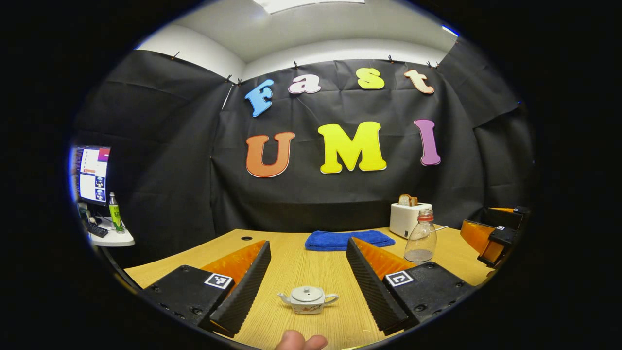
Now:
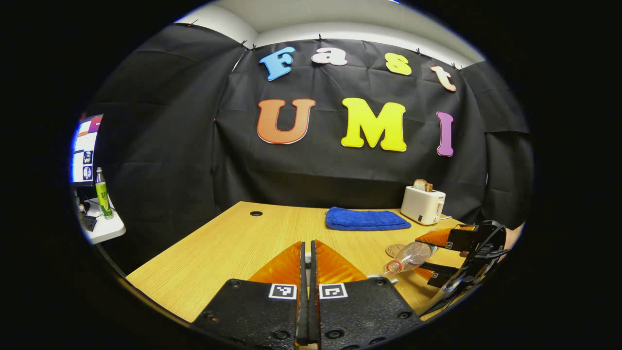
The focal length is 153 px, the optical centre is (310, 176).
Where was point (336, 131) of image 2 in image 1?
[316, 160]
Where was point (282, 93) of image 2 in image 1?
[265, 128]
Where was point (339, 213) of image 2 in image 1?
[321, 236]
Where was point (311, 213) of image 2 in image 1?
[296, 237]
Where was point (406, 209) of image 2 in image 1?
[393, 226]
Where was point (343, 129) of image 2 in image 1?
[321, 157]
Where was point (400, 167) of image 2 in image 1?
[382, 185]
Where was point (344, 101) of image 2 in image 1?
[319, 129]
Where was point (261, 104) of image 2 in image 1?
[248, 141]
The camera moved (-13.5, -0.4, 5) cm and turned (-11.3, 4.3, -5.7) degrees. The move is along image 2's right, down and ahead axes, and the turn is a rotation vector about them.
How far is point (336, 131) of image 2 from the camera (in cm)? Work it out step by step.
Match in image 1: (316, 160)
Lens distortion: too large to triangulate
Estimated depth ≈ 66.5 cm
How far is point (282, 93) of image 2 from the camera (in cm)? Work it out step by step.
Match in image 1: (265, 128)
Lens distortion: too large to triangulate
Estimated depth ≈ 68.8 cm
